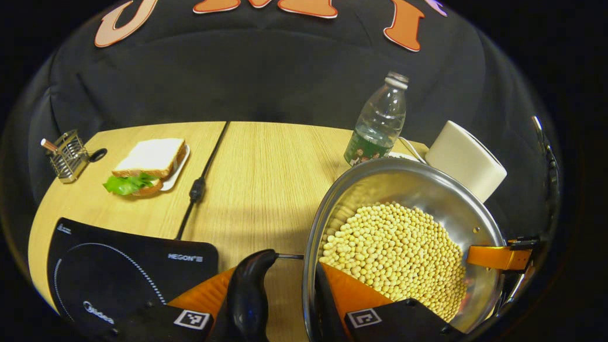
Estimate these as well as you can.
Ranking the pot at (404, 228) and the beans at (399, 258) by distance from the camera, which comes out farther?
[A] the pot [B] the beans
-> [A] the pot
Give me the direct distance from the pot at (404, 228) to the surface at (177, 72).
[A] 28.9 centimetres [B] 51.7 centimetres
-> [B] 51.7 centimetres
camera to the table at (264, 163) distance pls
[A] 268.0 centimetres [B] 32.8 centimetres [C] 66.0 centimetres [D] 133.0 centimetres
-> [B] 32.8 centimetres
